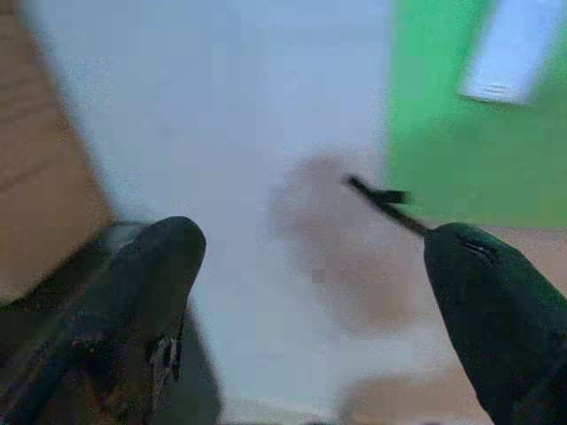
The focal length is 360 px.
Prompt: distance from camera to the spot at pixel (x=361, y=200)? In centimetres, please.
Response: 43.9

Prompt: is the camera less than 8 cm away from the spot at pixel (x=549, y=317)
Write 1 for yes and 0 for no.
Response: 1

Prompt: How far away from the viewer does the spot at pixel (x=520, y=348) sit? In centimetres, please.
Response: 6.4

Prompt: Can you tell how far the spot at pixel (x=320, y=262) is from the camera? In centimetres, please.
Response: 52.7

Prompt: What's the distance between the spot at pixel (x=361, y=200) and the spot at pixel (x=549, y=317)? In centimetres, please.
Response: 38.1

Prompt: depth check: the spot at pixel (x=240, y=85) vs the spot at pixel (x=554, y=93), which is farther
Response: spot at pixel (x=240, y=85)

Prompt: Distance of the spot at pixel (x=33, y=159) from the lens? In centimetres, please.
Response: 38.8

